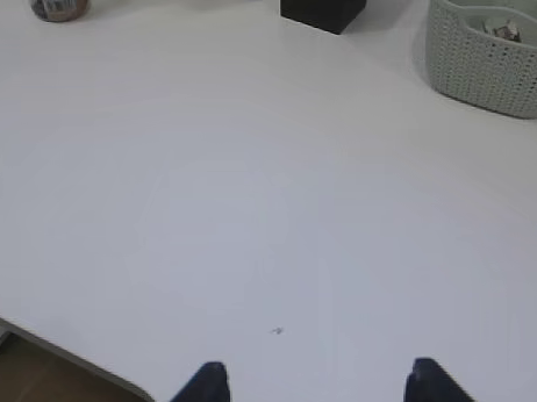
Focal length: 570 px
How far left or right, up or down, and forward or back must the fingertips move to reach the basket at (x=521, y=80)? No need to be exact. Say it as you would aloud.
right: eighteen centimetres; up: one centimetre; forward: forty centimetres
